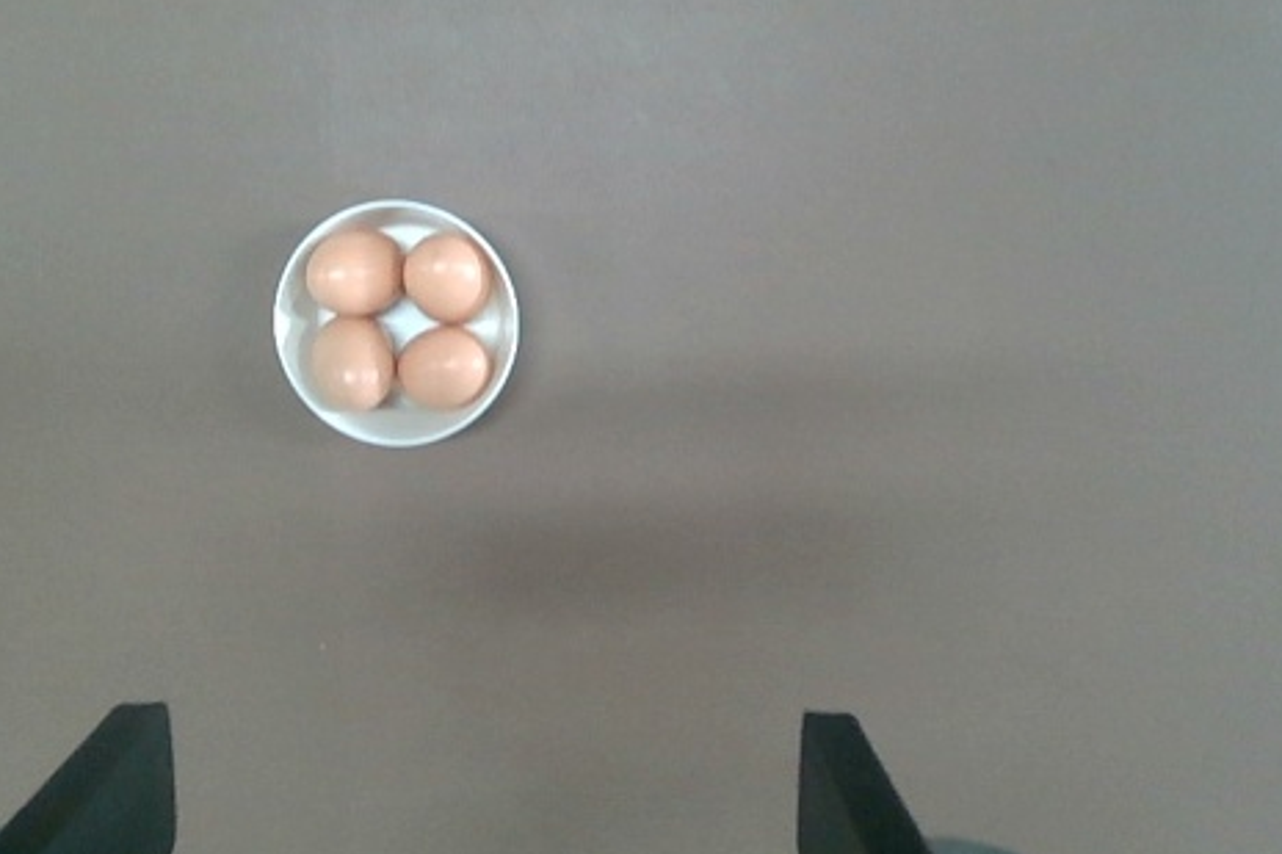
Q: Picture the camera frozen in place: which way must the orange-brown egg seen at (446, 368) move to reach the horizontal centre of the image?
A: right
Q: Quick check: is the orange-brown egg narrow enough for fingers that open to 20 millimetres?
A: No
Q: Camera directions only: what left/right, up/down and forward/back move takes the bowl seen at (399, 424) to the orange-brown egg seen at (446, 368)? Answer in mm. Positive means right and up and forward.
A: [25, 28, -15]
